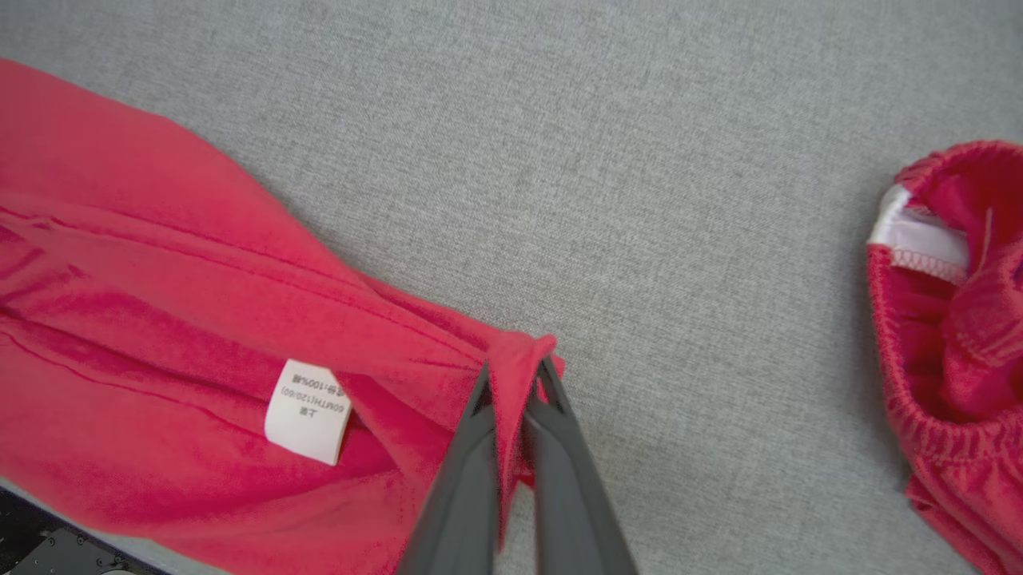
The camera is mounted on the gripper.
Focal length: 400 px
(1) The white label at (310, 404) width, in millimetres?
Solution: 24 millimetres
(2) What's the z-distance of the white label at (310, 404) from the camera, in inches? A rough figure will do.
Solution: 5 inches
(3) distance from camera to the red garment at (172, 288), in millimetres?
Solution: 119 millimetres
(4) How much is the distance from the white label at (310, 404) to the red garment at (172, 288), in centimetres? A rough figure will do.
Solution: 6 centimetres
